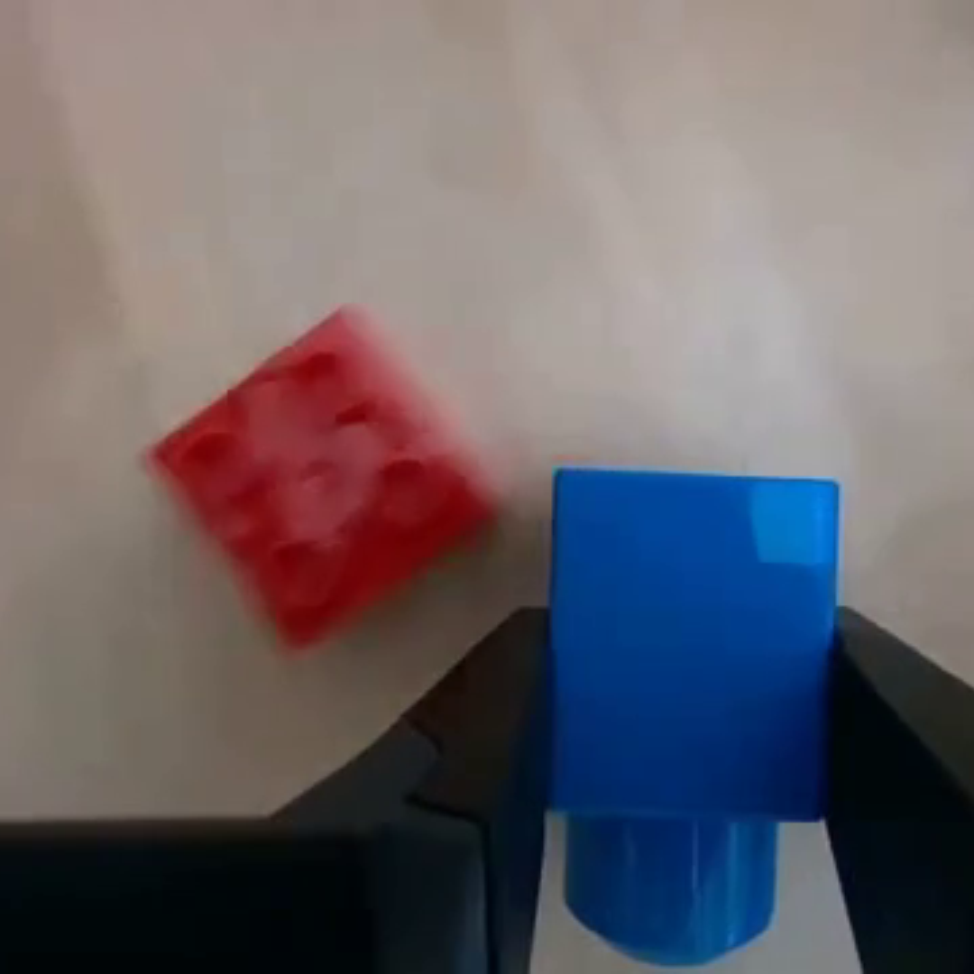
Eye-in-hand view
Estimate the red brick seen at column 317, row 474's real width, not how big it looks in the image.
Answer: 29 millimetres
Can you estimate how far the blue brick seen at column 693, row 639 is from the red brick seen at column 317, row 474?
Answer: 50 millimetres
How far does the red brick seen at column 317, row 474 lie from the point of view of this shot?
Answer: 107 millimetres
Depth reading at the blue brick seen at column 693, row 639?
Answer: 92 millimetres
